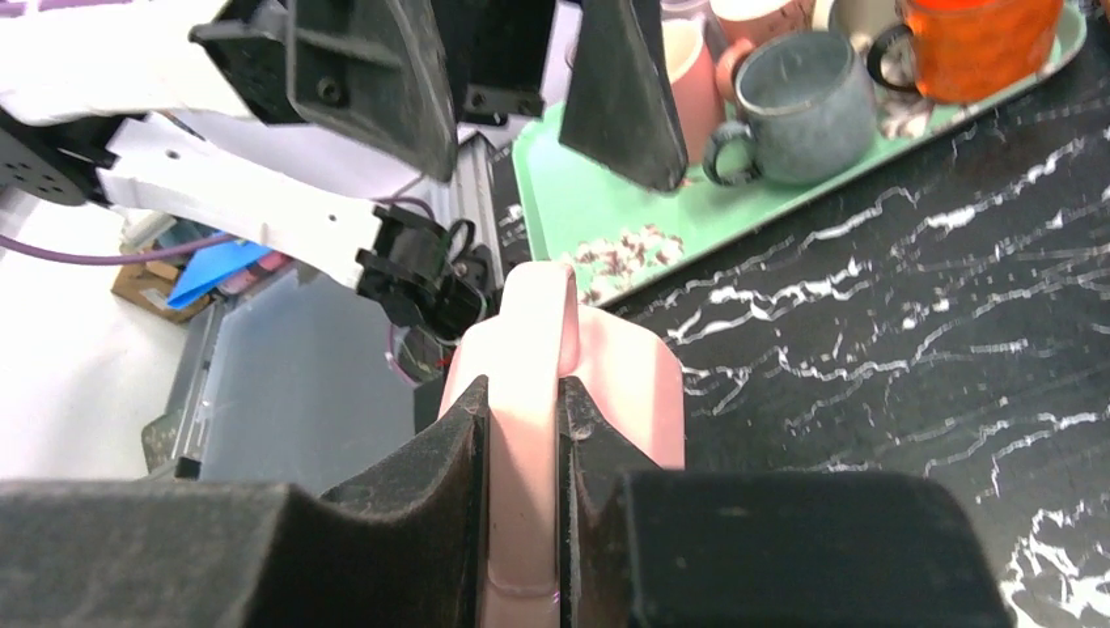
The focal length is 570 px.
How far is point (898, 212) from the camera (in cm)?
40.5
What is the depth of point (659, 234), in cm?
50.9
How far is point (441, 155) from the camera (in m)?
0.137
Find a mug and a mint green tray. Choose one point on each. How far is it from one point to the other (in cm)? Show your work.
Mug: pixel (803, 90), depth ~ 41.1 cm
Mint green tray: pixel (626, 232), depth ~ 53.1 cm
Gap across the image ~ 14.3 cm
Depth gap = 53.1 - 41.1 = 12.0 cm
Total distance = sqrt(gap across the image**2 + depth gap**2) = sqrt(14.3**2 + 12.0**2) = 18.7 cm
